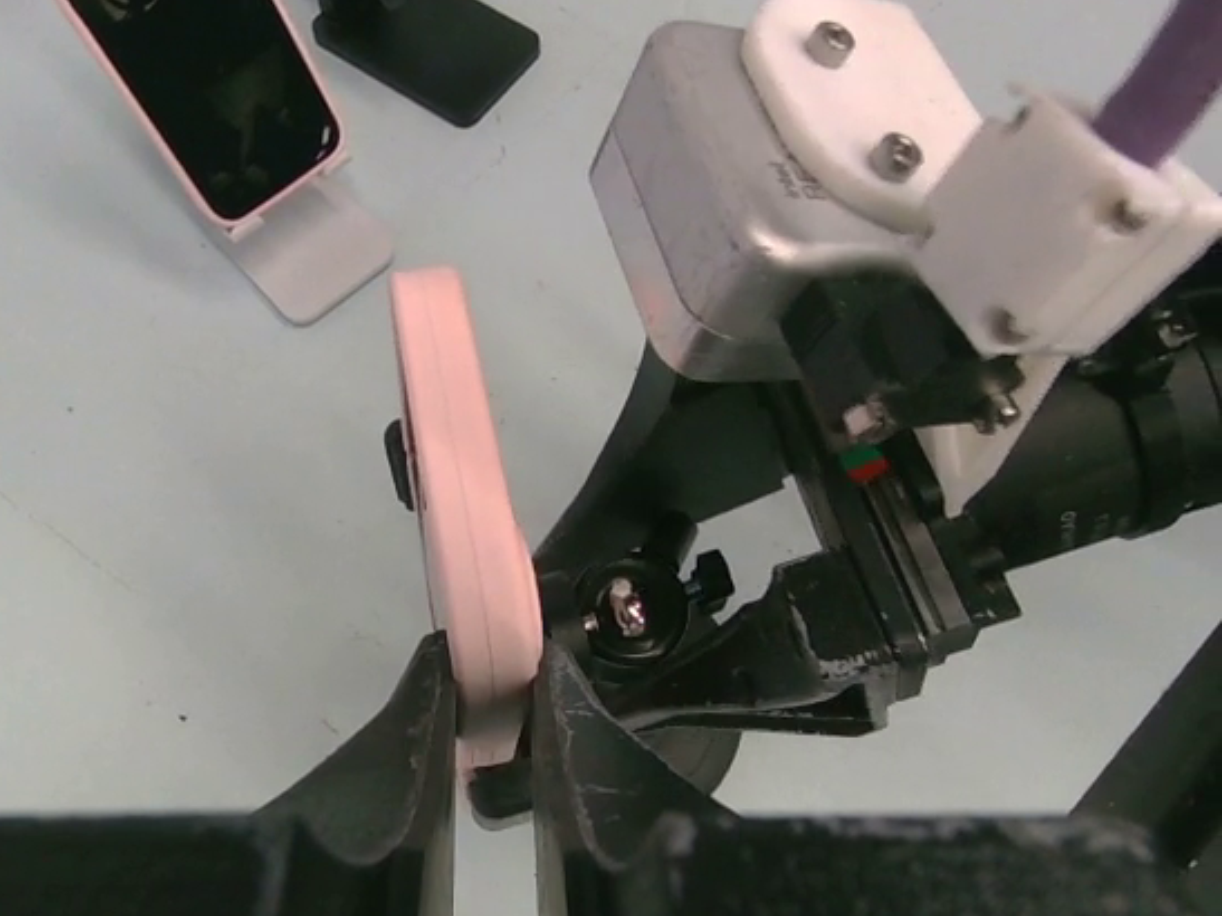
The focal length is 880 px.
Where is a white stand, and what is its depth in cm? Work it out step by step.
Location: (318, 244)
Opposite edges: (253, 282), (349, 195)
Span in the image = √((349 - 253)² + (282 - 195)²) = 130 px
True span ≈ 6.7 cm
Distance from the camera = focal length · true span / span in the image = 880 · 6.7 / 130 = 45.4 cm
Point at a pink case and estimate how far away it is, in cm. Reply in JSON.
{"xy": [463, 501], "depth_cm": 13.7}
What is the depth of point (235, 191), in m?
0.382
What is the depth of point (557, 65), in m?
0.473
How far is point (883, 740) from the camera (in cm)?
35.9
